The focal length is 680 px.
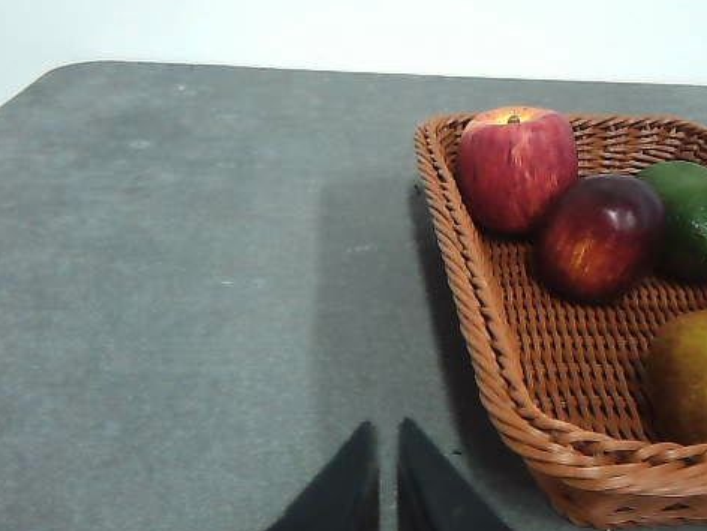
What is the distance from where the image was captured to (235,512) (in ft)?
0.81

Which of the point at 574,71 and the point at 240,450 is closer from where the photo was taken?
the point at 240,450

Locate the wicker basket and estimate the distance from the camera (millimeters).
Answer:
(580, 441), 198 millimeters

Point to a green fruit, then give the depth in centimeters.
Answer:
(695,216), 33.9 centimeters

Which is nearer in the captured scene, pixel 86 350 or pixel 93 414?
pixel 93 414

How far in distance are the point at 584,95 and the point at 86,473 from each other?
58.8cm

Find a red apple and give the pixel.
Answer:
(516, 164)

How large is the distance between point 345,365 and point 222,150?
0.863 ft

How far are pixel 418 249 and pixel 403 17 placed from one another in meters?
0.36

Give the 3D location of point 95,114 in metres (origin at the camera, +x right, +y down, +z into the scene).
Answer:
(-0.212, -0.124, 0.576)

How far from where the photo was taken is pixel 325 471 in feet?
0.33

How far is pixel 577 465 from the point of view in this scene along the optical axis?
0.20m

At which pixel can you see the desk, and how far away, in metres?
[125,306], 0.348 metres

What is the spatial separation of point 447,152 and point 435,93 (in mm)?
268

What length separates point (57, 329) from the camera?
0.33 meters

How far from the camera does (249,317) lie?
0.34m

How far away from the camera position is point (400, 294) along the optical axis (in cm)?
36.4

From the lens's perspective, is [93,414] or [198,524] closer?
[198,524]

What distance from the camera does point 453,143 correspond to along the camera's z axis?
41.5 centimetres

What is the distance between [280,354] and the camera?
0.32 m

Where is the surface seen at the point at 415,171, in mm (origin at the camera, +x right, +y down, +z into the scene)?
(46, -69, 502)

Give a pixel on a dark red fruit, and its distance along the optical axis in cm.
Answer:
[601,234], 31.8 cm
